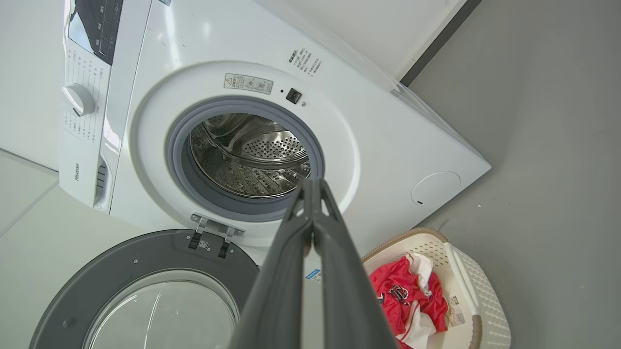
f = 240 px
The estimated depth of the surface at (61, 240) from the camera is 103 cm.
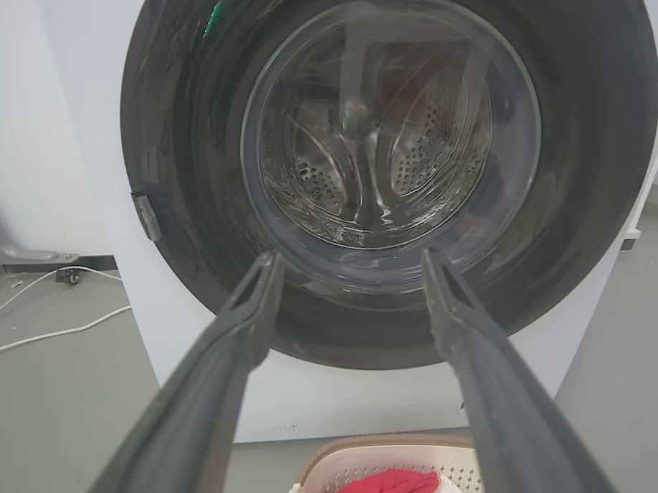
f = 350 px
The estimated depth of the surface at (508, 42) from the camera is 29 cm.
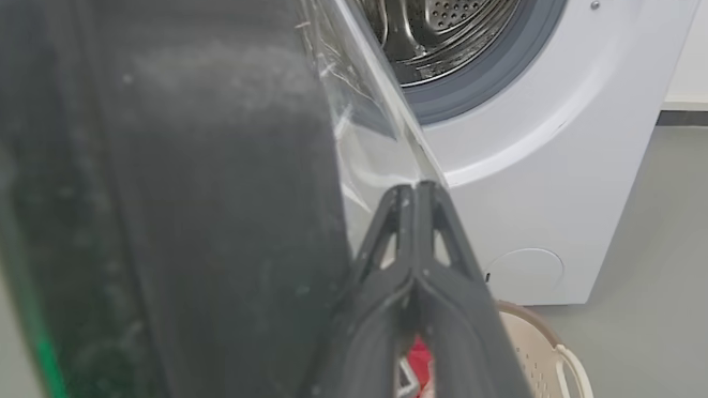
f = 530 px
The estimated depth of the surface at (484, 54) from the camera is 56 cm.
